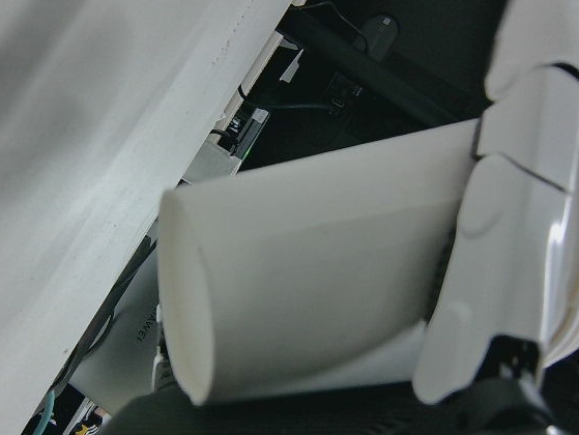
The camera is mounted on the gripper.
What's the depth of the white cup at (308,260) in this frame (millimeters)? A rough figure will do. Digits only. 105
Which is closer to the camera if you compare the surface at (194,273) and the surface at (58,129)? surface at (194,273)
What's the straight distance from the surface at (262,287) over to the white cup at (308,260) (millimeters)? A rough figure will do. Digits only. 12
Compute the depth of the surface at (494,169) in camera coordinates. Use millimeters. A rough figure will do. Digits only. 103
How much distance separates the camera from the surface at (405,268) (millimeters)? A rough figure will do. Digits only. 109
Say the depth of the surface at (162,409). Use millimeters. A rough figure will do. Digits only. 117
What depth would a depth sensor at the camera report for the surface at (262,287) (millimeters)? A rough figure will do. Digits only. 104
